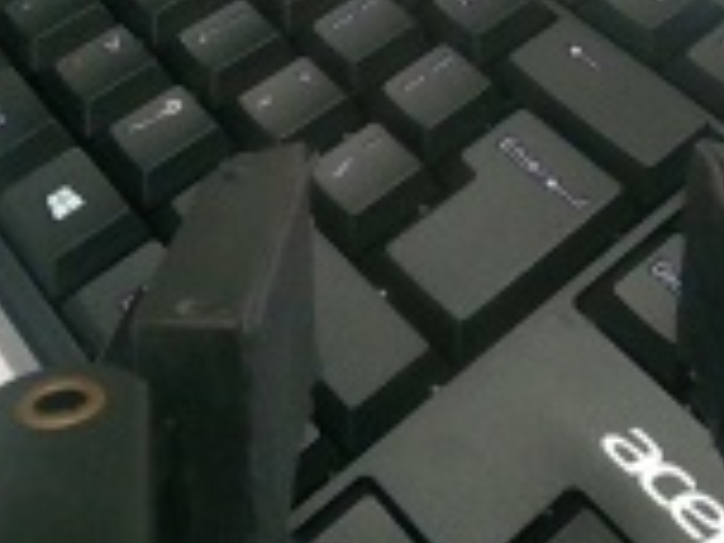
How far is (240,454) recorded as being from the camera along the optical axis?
0.078m

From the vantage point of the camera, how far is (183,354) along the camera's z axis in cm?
7.6

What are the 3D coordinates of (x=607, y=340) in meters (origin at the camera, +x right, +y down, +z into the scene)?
(0.034, 0.009, 0.144)

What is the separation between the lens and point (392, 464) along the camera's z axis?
13.7 centimetres

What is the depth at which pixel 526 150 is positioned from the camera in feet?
0.515

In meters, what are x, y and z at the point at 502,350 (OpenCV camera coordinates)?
(0.020, 0.011, 0.144)

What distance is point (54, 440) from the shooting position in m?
0.070

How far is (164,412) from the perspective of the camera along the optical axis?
0.077m

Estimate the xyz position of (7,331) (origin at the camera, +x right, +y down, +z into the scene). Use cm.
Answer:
(-5.7, 0.9, 17.3)

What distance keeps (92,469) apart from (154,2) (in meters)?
0.130

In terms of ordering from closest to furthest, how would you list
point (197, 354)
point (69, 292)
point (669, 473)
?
point (197, 354) → point (669, 473) → point (69, 292)

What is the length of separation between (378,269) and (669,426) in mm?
46

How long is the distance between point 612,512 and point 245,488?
68mm

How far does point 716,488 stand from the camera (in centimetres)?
13.2

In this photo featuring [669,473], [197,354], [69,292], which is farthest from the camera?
[69,292]

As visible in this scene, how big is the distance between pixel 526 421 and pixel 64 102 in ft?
0.309

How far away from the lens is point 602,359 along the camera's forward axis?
14.3 cm

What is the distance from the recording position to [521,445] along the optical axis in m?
0.137

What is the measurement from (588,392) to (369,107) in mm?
59

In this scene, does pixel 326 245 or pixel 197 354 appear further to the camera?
pixel 326 245

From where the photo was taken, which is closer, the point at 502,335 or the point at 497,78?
the point at 502,335
